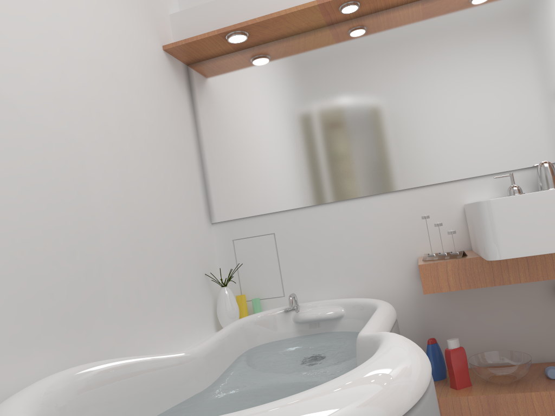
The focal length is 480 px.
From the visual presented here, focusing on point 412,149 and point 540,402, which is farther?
point 412,149

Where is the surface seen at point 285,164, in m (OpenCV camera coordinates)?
(0.04, -0.23, 2.49)

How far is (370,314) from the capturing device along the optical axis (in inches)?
82.7

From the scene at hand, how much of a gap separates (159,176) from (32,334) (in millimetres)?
974

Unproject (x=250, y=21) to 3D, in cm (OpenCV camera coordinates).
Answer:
(-13, -88, 228)

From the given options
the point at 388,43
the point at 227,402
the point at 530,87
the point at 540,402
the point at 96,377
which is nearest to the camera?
the point at 96,377

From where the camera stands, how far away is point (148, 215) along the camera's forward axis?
79.1 inches

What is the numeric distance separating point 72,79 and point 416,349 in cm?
143

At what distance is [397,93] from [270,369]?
1.42m

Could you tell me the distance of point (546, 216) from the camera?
5.47 feet

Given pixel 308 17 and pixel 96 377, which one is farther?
pixel 308 17

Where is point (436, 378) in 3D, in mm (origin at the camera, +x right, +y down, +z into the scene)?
(703, 758, 2131)

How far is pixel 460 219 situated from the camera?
226 centimetres

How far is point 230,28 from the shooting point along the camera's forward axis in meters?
2.30

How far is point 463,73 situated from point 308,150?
2.67ft

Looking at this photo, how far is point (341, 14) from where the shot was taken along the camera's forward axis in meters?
2.33

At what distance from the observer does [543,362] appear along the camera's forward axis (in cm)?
215

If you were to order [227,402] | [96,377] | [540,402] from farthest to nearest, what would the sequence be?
[540,402] → [227,402] → [96,377]

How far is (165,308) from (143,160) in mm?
635

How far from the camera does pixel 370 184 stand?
2.37m

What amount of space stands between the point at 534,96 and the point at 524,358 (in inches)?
45.5

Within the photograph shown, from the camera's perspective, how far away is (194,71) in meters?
2.64
